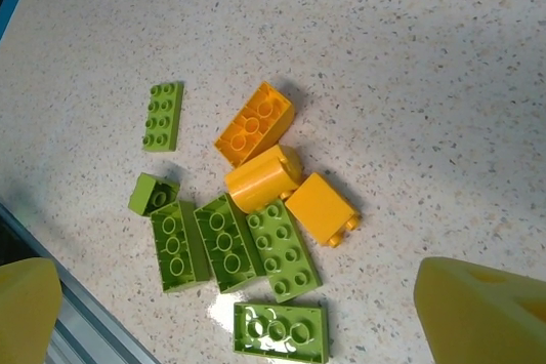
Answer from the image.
Looking from the camera, where would a wedge on the orange lego at x=263, y=120 stop it from drifting sideways into the green brick at x=161, y=135, right or left? -> left
Suppose the green brick at x=161, y=135 is centered in the frame; which way should the camera turn to center the orange lego at x=263, y=120 instead, right or left? -> right
